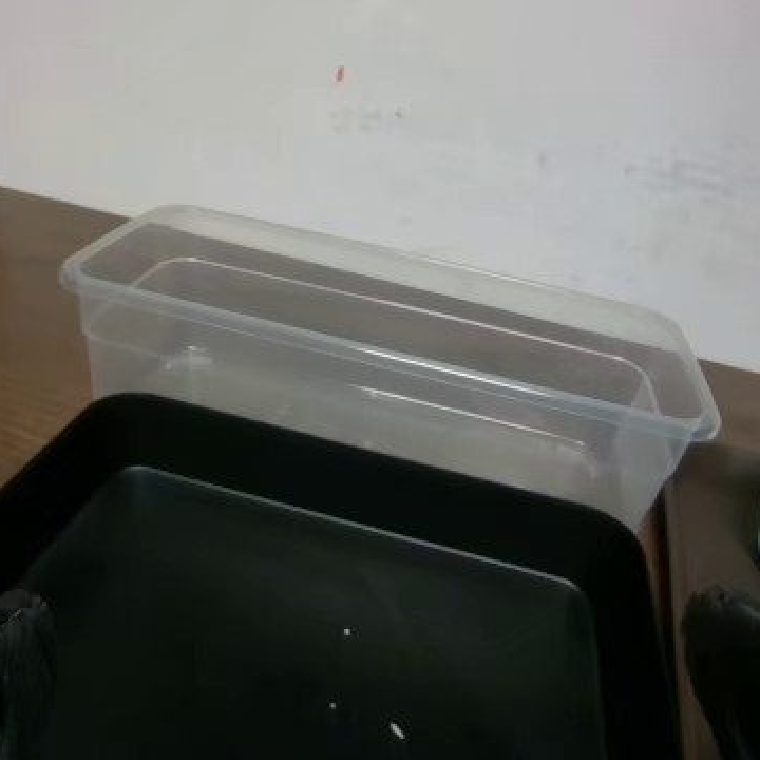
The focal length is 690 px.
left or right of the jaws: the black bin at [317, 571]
Left.
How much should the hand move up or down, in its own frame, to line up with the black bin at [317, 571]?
15.1 cm down.
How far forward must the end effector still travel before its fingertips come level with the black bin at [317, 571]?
18.1 cm.
